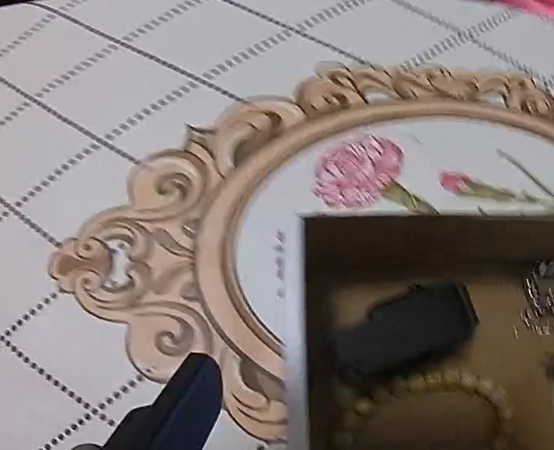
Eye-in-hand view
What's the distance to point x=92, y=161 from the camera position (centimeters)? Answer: 24 cm
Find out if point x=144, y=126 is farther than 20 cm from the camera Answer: yes
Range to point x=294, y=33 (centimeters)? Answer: 27 cm
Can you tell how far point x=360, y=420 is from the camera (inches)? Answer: 8 in
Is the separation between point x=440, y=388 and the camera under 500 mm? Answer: yes
